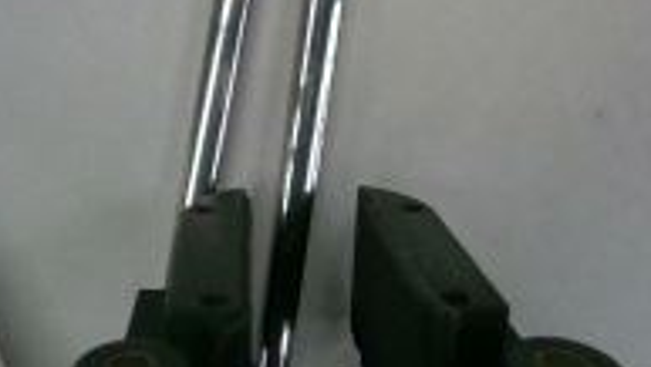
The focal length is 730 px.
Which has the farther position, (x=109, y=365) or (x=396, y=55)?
(x=396, y=55)

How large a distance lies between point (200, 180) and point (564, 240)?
2.29 inches

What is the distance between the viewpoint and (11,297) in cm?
10.8

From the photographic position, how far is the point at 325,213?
11.5 centimetres

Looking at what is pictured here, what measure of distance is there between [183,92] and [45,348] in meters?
0.045

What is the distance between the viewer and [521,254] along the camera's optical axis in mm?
119

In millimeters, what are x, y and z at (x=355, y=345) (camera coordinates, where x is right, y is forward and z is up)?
(4, 110, -24)

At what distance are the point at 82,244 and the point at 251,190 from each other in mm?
27

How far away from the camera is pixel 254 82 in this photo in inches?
4.44

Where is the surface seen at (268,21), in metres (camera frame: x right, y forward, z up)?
(-0.009, 0.113, 0.025)

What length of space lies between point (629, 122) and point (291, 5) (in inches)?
2.21

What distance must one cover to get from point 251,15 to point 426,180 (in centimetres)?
3.7

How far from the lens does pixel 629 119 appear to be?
0.397 ft

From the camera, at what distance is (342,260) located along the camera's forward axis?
0.379ft

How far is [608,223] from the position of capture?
4.76 inches

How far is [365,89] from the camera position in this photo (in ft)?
0.378

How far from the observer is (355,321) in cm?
10.4

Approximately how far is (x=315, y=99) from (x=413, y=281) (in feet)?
0.147

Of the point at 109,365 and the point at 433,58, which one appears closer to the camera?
the point at 109,365

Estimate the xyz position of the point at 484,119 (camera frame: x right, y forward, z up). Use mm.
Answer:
(24, 118, 10)

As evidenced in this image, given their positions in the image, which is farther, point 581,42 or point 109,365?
point 581,42
